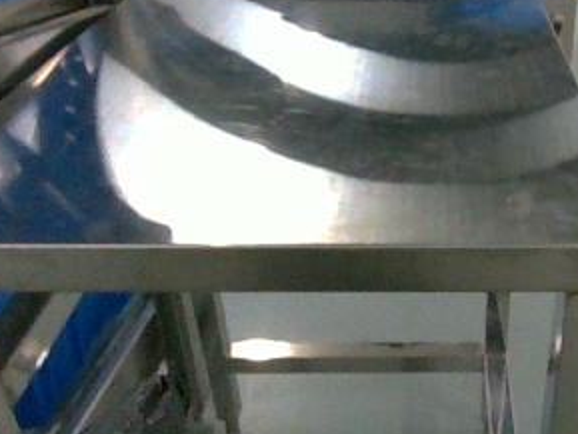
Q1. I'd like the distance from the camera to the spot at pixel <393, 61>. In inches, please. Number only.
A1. 33.4

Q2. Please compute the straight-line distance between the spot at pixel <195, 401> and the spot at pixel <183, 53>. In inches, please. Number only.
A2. 29.1

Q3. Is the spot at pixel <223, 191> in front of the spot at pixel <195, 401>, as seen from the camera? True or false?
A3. True.

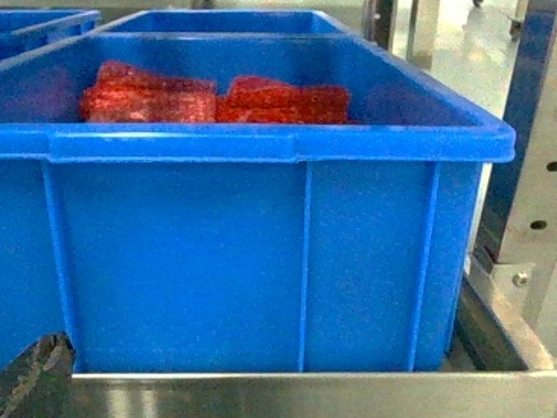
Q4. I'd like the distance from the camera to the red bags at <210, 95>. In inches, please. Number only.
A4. 26.4

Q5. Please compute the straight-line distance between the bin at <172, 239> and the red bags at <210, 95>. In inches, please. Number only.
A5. 14.7

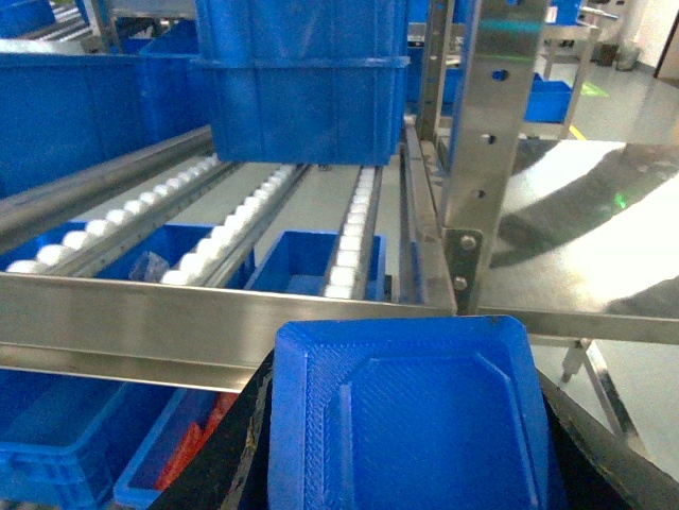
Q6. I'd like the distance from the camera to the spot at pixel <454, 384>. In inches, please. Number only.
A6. 2.7

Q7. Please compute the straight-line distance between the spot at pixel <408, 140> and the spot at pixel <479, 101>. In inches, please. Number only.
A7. 20.5

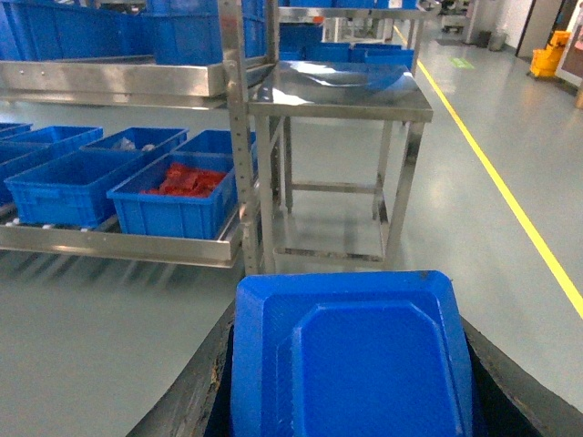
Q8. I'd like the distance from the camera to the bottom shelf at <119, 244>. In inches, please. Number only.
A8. 49.7

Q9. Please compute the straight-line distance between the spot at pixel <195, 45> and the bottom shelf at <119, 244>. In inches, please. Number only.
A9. 29.8

